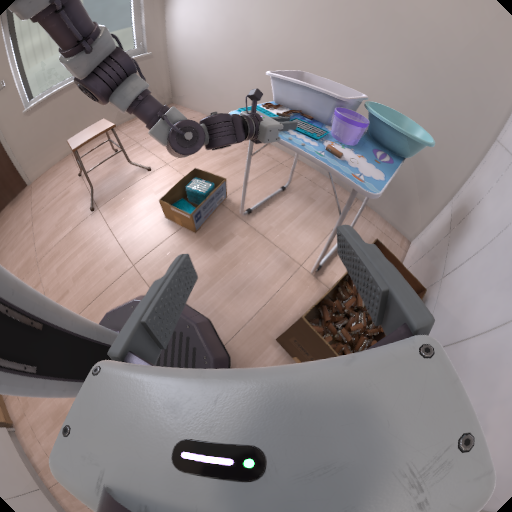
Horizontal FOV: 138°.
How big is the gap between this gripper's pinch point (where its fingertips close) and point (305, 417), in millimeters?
119

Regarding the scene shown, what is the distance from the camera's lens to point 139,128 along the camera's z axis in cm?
171.6

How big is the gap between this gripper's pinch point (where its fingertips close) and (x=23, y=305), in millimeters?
391

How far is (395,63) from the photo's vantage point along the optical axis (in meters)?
0.571

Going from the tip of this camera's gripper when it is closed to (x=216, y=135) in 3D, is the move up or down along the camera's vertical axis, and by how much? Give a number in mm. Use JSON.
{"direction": "up", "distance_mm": 238}

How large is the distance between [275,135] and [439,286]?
2.223 ft

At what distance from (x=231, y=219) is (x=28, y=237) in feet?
5.446

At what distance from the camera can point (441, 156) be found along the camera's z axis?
0.721m

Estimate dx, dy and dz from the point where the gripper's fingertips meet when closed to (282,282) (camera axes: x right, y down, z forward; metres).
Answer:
(0.119, 0.125, 0.828)

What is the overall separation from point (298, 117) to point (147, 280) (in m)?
0.957

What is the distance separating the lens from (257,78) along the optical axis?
1201 millimetres

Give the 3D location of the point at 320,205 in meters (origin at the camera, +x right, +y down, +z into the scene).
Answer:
(0.403, -0.315, 1.256)

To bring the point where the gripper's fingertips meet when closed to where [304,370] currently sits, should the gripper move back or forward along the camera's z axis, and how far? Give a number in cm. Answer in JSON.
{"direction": "back", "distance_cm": 10.4}

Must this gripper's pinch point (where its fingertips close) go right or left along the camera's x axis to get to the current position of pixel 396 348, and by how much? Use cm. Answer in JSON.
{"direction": "right", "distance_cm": 2.9}

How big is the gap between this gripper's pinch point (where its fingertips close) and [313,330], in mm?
404

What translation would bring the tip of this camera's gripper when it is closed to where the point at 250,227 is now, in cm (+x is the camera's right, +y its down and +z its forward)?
(-3.4, -15.0, 97.6)

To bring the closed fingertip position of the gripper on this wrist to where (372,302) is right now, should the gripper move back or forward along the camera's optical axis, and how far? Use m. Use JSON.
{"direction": "back", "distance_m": 0.063}

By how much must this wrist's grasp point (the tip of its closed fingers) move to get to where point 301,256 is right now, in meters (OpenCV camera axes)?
(0.225, 0.004, 0.908)

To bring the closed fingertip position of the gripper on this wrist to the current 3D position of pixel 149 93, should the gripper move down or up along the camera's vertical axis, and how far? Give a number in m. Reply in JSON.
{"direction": "up", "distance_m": 0.295}

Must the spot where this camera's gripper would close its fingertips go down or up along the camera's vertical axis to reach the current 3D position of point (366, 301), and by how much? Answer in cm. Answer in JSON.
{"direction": "down", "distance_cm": 2.4}
